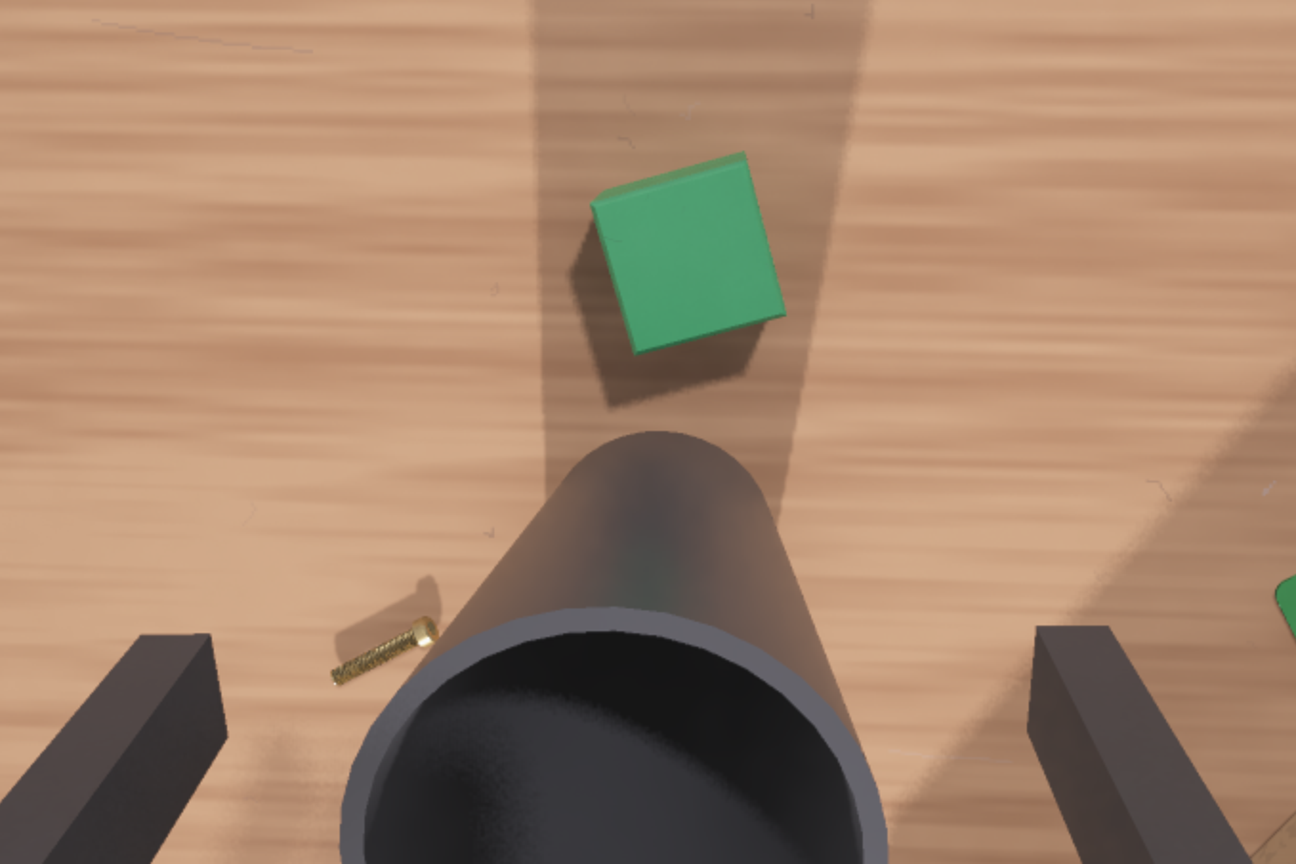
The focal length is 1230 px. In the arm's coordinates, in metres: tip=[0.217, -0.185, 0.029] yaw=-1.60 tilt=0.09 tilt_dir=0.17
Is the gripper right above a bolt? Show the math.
Bolt: pixel (388, 651)
Going straight down, the gripper lands at: (639, 585)
Gap right in the image: about -0.061 m
Gap up in the image: about -0.052 m
Image right, in the arm's axes = (cos(yaw), sin(yaw)) = (cos(-1.60), sin(-1.60)) = (-0.029, -1.000)
Image up, in the arm's axes = (-sin(yaw), cos(yaw)) = (1.000, -0.029)
Move = gap right * image right + gap up * image up = -0.061 * (-0.029, -1.000) + (-0.052) * (1.000, -0.029) = (-0.050, 0.063) m
New position = tip + move = (0.217, -0.185) + (-0.050, 0.063) = (0.167, -0.122) m
Length of the move = sqrt((-0.050)^2 + 0.063^2) = 0.080 m
Lined up (within 0.02 m)? 0.080 >= 0.02, so no
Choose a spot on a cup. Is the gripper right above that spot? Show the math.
Cup: pixel (623, 702)
Going straight down, the gripper lands at: (639, 585)
Gap right in the image: about -0.010 m
Gap up in the image: about -0.050 m
Image right, in the arm's axes = (cos(yaw), sin(yaw)) = (cos(-1.60), sin(-1.60)) = (-0.029, -1.000)
Image up, in the arm's axes = (-sin(yaw), cos(yaw)) = (1.000, -0.029)
Move = gap right * image right + gap up * image up = -0.010 * (-0.029, -1.000) + (-0.050) * (1.000, -0.029) = (-0.050, 0.011) m
New position = tip + move = (0.217, -0.185) + (-0.050, 0.011) = (0.167, -0.174) m
Length of the move = sqrt((-0.050)^2 + 0.011^2) = 0.051 m
Lined up (within 0.02 m)? 0.051 >= 0.02, so no
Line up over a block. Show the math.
Block: pixel (688, 254)
Going straight down, the gripper lands at: (639, 585)
Gap right in the image: about 0.005 m
Gap up in the image: about 0.034 m
Image right, in the arm's axes = (cos(yaw), sin(yaw)) = (cos(-1.60), sin(-1.60)) = (-0.029, -1.000)
Image up, in the arm's axes = (-sin(yaw), cos(yaw)) = (1.000, -0.029)
Move = gap right * image right + gap up * image up = 0.005 * (-0.029, -1.000) + 0.034 * (1.000, -0.029) = (0.034, -0.006) m
New position = tip + move = (0.217, -0.185) + (0.034, -0.006) = (0.251, -0.191) m
Length of the move = sqrt(0.034^2 + (-0.006)^2) = 0.035 m
Already lined up (within 0.02 m)? 0.035 >= 0.02, so no
